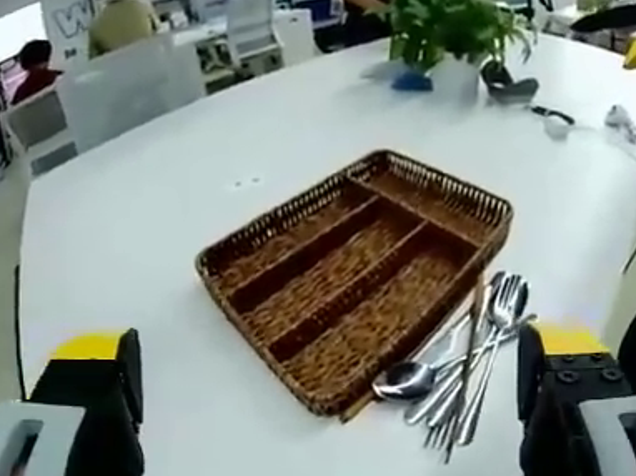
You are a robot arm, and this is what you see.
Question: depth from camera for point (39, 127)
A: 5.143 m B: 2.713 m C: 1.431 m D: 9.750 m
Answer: C

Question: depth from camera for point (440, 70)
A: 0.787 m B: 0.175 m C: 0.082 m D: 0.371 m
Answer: A

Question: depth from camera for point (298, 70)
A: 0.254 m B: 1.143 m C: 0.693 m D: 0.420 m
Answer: B

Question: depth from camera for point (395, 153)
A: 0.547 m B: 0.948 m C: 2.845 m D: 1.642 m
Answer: A

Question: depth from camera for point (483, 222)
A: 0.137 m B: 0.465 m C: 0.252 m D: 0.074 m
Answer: B

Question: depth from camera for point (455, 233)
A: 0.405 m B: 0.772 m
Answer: A

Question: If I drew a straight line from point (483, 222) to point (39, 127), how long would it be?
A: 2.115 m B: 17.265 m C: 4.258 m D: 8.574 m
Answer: A

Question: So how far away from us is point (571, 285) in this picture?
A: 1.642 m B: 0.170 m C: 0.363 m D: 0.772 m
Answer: C

